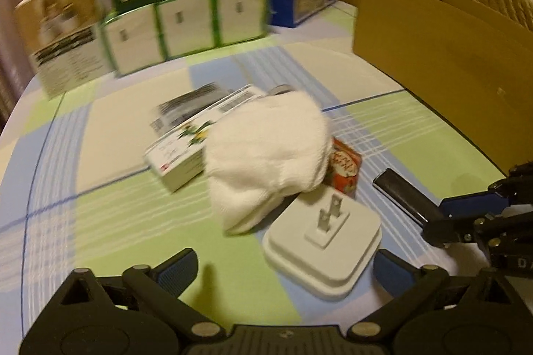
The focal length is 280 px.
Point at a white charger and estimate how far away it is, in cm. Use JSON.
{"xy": [325, 239], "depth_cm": 15.4}
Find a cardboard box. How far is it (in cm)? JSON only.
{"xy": [504, 88], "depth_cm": 19.1}
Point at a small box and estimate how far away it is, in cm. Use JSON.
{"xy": [241, 7], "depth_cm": 35.2}
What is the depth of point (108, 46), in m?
0.295
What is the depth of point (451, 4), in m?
0.350
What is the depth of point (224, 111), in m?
0.238
